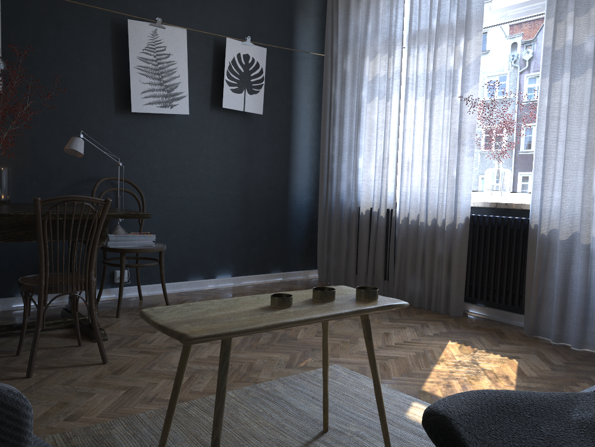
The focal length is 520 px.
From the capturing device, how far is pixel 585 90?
3.01 meters

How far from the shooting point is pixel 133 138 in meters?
3.92

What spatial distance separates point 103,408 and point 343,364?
3.83 feet

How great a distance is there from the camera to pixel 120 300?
3.38m

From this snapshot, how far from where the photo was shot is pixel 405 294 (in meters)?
4.05

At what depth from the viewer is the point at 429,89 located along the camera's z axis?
3.83 meters

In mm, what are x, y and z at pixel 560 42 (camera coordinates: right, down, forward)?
(1570, -1126, 3076)

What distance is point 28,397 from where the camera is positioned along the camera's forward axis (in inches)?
82.2

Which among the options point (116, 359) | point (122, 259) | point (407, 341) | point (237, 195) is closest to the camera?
point (116, 359)

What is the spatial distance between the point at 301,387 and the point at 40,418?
104 centimetres

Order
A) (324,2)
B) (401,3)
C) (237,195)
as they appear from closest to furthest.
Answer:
(401,3) < (237,195) < (324,2)

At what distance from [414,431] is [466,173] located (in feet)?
7.27

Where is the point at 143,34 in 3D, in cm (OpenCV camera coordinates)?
(-114, -146, 381)

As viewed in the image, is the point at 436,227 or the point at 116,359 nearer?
the point at 116,359

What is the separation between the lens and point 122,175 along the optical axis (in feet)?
12.8

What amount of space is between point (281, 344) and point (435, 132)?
1969 mm

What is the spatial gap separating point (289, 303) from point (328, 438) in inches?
26.1

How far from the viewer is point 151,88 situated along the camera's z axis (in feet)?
12.7

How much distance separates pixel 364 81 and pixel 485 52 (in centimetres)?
100

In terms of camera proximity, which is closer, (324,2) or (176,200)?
(176,200)

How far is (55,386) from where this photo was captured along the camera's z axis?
2218 mm

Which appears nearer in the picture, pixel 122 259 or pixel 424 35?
pixel 122 259

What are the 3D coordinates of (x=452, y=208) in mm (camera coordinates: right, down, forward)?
(1125, -171, 3728)
